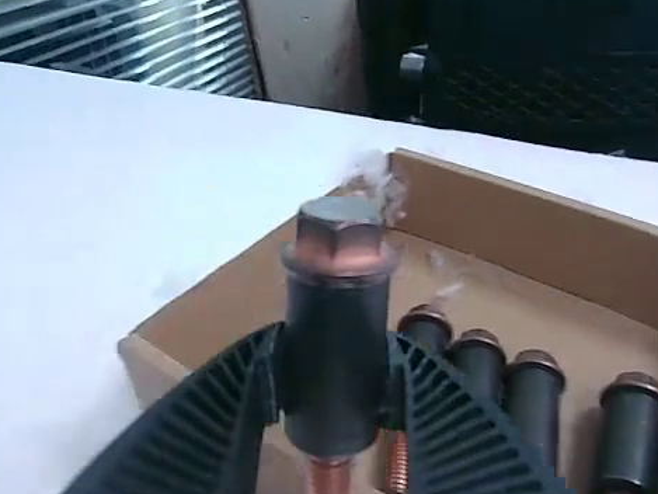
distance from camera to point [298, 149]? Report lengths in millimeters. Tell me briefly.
The z-distance from the camera to point [298, 149] is 372 millimeters.
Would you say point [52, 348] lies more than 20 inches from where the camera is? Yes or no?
No.
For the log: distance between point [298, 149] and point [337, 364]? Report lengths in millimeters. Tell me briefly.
In the real scene, point [298, 149] and point [337, 364] are separated by 272 millimeters, point to point.
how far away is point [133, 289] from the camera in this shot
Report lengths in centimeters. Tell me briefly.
In camera coordinates, point [133, 289] has a depth of 28.0 centimeters.
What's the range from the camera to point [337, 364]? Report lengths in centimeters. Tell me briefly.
In this image, the depth of point [337, 364] is roughly 11.2 centimeters.
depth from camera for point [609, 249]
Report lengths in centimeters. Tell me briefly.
Looking through the camera, point [609, 249] is about 21.8 centimeters away.
